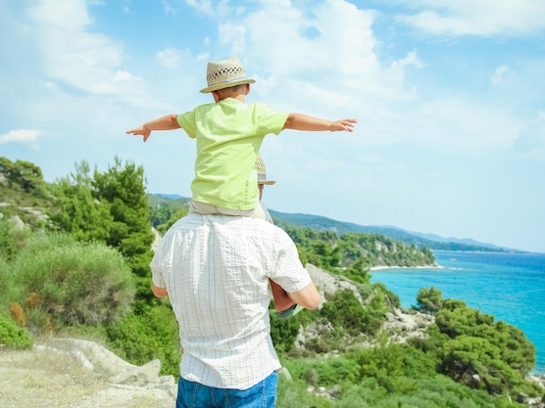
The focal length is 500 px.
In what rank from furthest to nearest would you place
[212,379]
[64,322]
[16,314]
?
[64,322]
[16,314]
[212,379]

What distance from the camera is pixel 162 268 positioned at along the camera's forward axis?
5.71ft

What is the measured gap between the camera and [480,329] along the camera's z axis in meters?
33.8

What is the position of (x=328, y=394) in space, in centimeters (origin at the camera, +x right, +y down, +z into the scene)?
(222, 751, 1959)

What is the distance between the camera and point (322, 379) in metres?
21.6

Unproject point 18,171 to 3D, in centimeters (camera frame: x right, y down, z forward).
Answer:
(-2317, -295, 4592)

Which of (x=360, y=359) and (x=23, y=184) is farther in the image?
(x=23, y=184)

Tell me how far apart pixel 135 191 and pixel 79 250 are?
23.6 feet

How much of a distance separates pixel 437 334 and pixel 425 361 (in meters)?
6.55

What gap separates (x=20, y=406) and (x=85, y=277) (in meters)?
9.42

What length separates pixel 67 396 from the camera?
20.2 ft

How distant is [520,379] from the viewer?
92.4 ft

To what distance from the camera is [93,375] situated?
7.67 m

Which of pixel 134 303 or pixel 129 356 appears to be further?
pixel 134 303

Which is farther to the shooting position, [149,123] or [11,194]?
[11,194]

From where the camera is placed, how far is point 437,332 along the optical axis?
34.6m

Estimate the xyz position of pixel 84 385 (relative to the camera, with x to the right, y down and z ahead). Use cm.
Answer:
(-253, 246, 679)

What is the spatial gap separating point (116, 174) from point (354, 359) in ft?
46.5

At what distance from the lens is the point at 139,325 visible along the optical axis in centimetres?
1616

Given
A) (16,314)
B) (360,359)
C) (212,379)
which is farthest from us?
(360,359)

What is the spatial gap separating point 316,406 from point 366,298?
33417 millimetres

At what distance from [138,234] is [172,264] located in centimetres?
1975

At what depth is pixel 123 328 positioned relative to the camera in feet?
49.7
